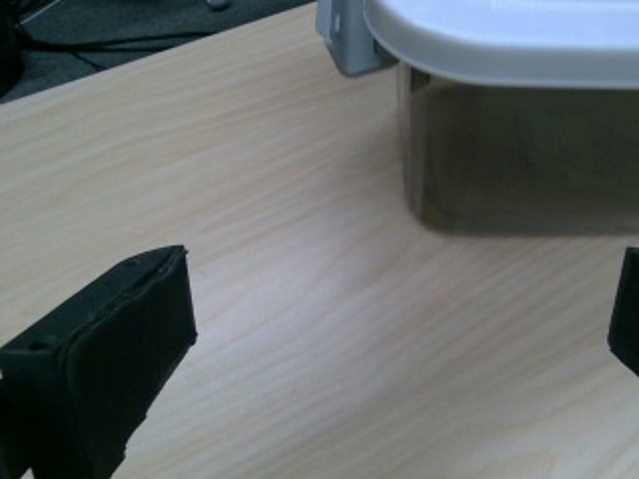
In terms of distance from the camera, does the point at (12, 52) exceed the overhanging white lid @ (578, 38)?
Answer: yes
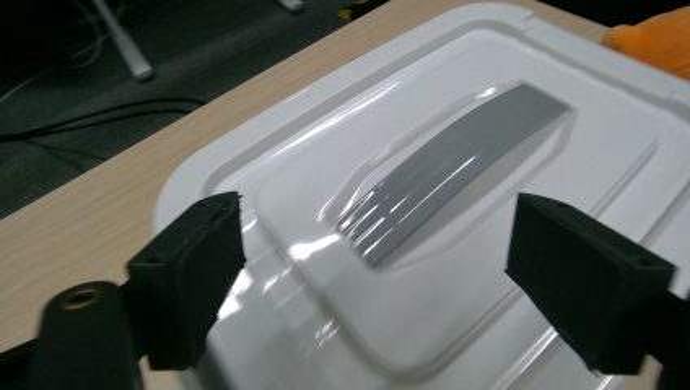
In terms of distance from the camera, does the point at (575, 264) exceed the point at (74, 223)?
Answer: no
